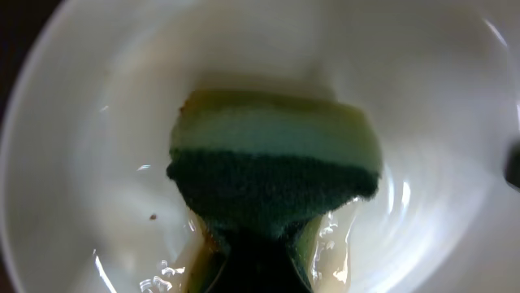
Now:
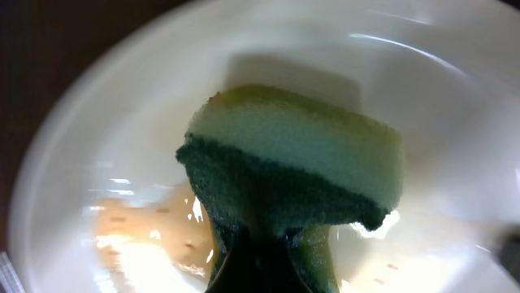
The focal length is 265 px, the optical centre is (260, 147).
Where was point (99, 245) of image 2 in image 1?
out of view
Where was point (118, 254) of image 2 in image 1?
out of view
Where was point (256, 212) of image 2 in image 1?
moved
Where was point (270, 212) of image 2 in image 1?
moved
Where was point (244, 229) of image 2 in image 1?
on the gripper
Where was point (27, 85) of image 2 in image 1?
out of view
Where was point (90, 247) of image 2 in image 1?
out of view
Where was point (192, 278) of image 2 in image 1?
out of view
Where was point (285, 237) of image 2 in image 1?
on the gripper
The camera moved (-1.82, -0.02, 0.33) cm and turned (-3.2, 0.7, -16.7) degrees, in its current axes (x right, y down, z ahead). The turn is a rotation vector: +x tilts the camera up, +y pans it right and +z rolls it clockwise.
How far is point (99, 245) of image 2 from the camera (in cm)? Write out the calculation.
In image 1: out of view, so can't triangulate
Depth ≈ 10.2 cm
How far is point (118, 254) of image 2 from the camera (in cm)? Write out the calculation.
In image 1: out of view, so can't triangulate
Depth ≈ 10.5 cm
